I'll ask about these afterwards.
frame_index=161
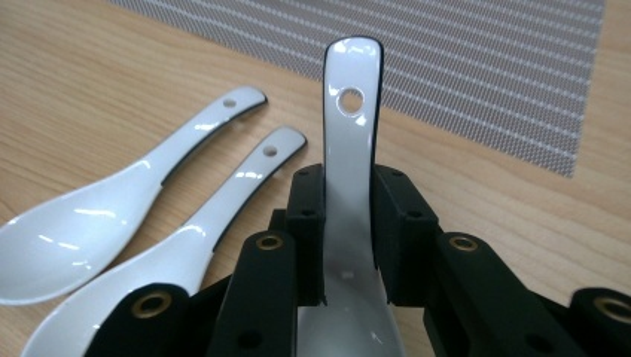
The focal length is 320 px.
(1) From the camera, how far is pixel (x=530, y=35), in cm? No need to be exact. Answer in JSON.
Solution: {"estimate_cm": 19}
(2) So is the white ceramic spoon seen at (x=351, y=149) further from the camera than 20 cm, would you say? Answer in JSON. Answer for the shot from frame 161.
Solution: {"estimate": false}
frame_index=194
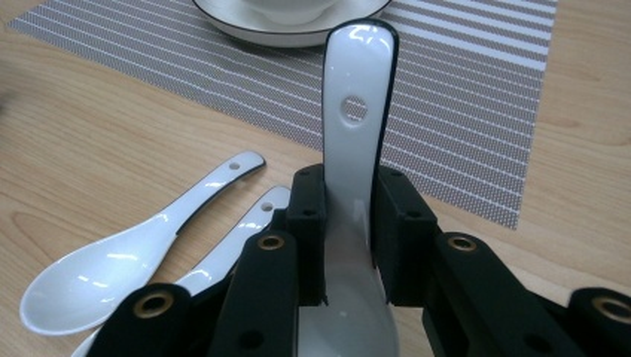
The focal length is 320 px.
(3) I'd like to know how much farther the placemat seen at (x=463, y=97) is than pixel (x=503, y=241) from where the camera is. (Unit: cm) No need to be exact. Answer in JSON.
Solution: {"estimate_cm": 6}
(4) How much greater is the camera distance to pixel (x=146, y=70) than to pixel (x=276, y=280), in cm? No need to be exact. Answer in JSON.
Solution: {"estimate_cm": 20}
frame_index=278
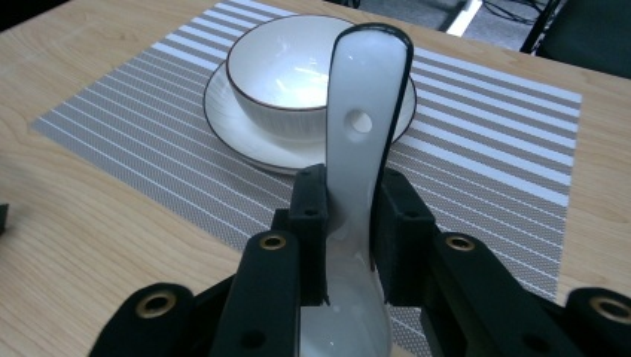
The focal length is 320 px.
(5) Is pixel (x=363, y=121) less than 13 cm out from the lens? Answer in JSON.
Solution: {"estimate": true}
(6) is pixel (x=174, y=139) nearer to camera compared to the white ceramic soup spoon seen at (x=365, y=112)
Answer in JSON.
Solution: {"estimate": false}
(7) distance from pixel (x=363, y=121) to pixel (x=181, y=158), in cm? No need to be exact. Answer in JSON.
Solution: {"estimate_cm": 23}
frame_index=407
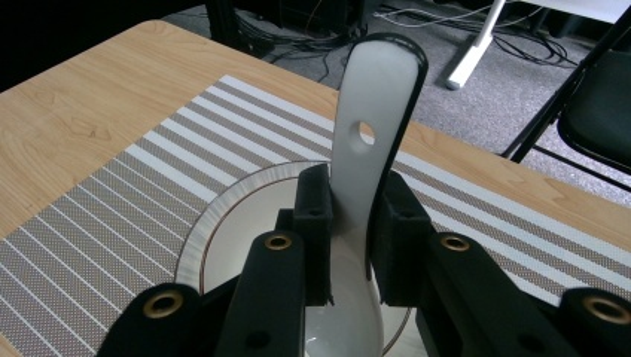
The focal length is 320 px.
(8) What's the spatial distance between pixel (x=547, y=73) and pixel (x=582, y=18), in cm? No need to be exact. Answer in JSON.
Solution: {"estimate_cm": 41}
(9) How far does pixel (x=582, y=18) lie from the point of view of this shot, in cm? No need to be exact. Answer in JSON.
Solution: {"estimate_cm": 160}
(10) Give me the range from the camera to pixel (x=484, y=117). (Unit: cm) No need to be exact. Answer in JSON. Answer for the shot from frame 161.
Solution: {"estimate_cm": 17}
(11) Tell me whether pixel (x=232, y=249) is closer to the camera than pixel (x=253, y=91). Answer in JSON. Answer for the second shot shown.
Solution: {"estimate": true}
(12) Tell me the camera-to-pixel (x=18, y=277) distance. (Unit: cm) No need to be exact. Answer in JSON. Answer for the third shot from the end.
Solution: {"estimate_cm": 17}
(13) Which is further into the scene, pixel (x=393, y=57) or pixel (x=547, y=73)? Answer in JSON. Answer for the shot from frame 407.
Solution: {"estimate": "pixel (x=547, y=73)"}
